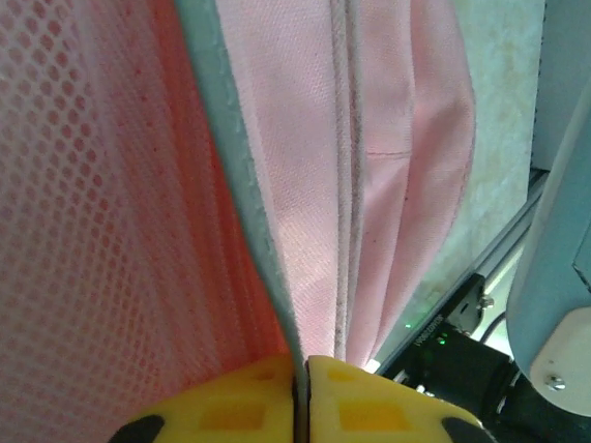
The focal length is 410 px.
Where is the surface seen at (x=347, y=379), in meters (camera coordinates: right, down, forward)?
(0.010, 0.030, 0.077)

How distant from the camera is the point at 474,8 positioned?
0.968 ft

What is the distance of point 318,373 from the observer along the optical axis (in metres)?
0.079

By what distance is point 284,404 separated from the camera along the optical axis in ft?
0.225

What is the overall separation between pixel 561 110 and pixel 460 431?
0.555 m

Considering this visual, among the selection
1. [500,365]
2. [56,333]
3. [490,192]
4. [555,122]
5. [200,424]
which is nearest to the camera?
[200,424]

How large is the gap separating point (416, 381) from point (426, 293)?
8.4cm

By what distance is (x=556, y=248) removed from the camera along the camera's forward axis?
0.143m

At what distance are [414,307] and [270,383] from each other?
0.981 ft

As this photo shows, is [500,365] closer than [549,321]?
No

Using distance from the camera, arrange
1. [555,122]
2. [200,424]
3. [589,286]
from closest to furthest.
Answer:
[200,424] → [589,286] → [555,122]

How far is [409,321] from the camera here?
35.0cm

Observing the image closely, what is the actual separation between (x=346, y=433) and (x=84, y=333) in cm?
6.8

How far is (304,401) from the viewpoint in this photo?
7.7 cm

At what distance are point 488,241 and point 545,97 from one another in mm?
216

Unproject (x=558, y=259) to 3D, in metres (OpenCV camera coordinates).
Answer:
(0.095, 0.014, 0.144)

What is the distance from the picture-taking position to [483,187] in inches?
15.35

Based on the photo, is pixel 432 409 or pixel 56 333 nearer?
pixel 432 409

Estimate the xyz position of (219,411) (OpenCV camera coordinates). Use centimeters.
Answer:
(-1.3, 3.3, 7.0)

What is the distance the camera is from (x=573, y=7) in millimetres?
439

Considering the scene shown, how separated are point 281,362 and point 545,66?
1.798ft

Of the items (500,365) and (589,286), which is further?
(500,365)

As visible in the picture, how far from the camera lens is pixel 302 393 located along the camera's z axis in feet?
0.253
